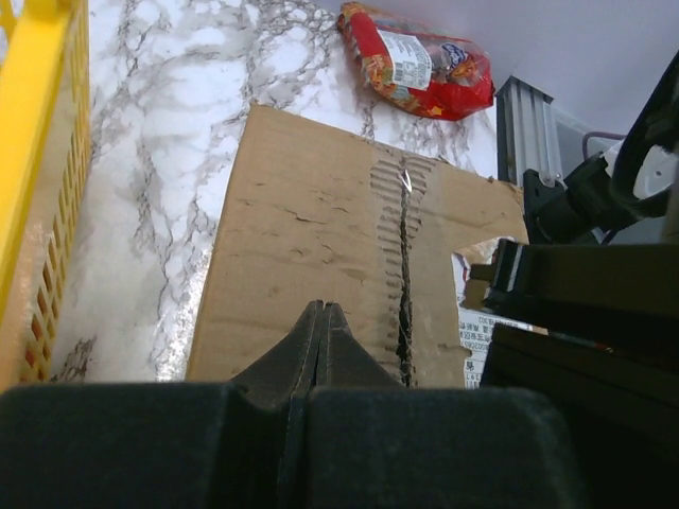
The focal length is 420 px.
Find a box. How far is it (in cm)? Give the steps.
Location: (343, 217)
Endpoints: (215, 240), (456, 306)
Size in the image = √((456 - 215)² + (306 - 240)²) = 250 px
Real size ≈ 12.4 cm
Depth = focal length · real size / size in the image = 420 · 12.4 / 250 = 20.8 cm
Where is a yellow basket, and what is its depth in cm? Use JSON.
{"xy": [44, 71], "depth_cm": 13.5}
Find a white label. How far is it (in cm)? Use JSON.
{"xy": [408, 55], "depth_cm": 52.9}
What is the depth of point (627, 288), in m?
0.062
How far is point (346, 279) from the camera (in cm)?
19.9
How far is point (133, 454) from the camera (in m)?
0.030
